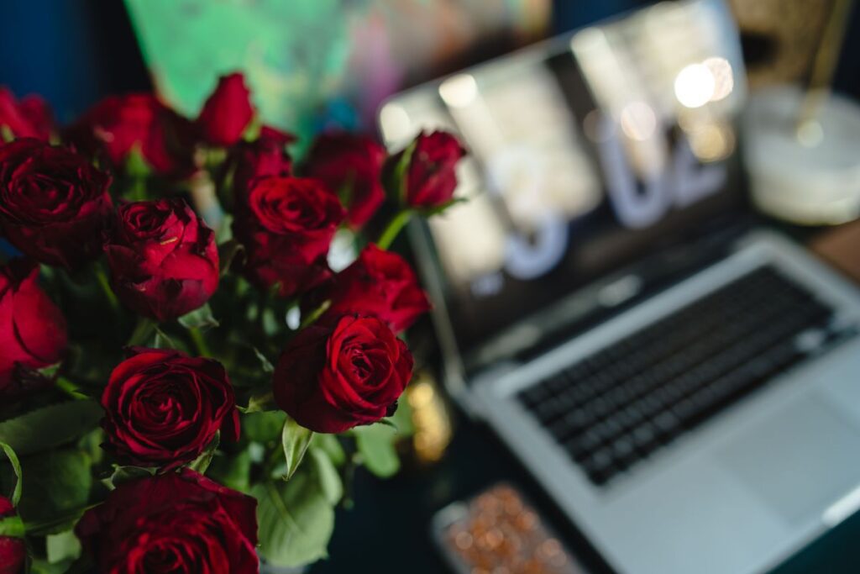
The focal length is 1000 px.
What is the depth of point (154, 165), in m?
0.552
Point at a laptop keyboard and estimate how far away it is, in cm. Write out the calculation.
Pixel: (678, 372)
Opposite edges: (553, 437), (817, 300)
Size in pixels = sqrt((817 - 553)^2 + (437 - 300)^2) = 297 px
Real size ≈ 23.0 cm
Distance from the camera = focal length * real size / size in pixels = 1000 * 23.0 / 297 = 77.4 cm
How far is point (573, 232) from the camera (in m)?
0.810
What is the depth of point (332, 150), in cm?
55.9
